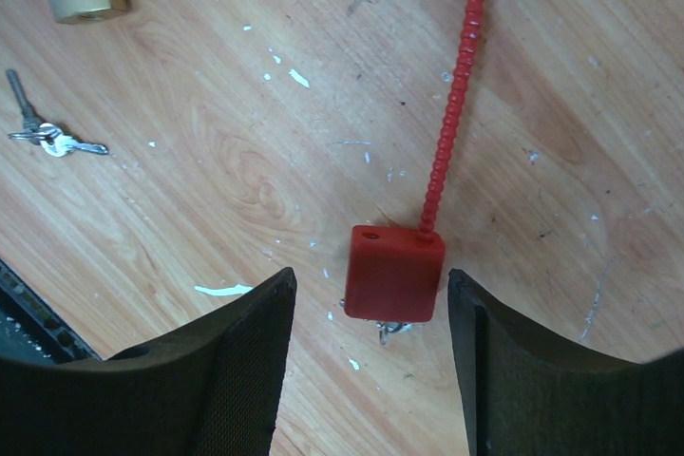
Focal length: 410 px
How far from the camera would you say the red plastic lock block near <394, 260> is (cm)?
14.1
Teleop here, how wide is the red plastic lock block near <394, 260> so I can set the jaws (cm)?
3.2
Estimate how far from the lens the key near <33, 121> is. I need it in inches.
7.5
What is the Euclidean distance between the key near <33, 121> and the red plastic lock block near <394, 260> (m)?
0.186
